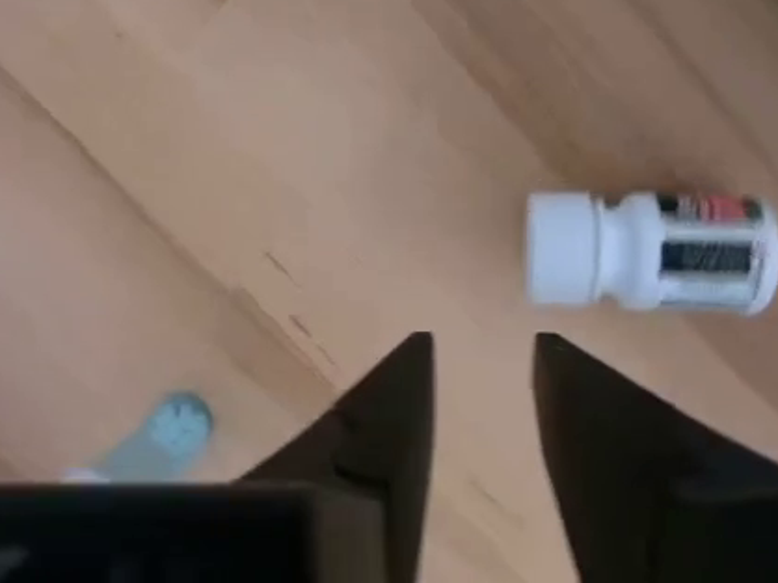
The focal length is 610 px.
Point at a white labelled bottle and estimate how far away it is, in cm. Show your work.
Pixel: (657, 252)
Edges: (651, 307), (656, 192)
Size in the image = √((656 − 651)² + (307 − 192)²) = 115 px
Physical size ≈ 3.3 cm
Distance from the camera = focal length × physical size ÷ size in the image = 610 × 3.3 ÷ 115 = 17.5 cm
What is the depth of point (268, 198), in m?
0.207
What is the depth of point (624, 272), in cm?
16.9
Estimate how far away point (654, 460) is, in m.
0.062
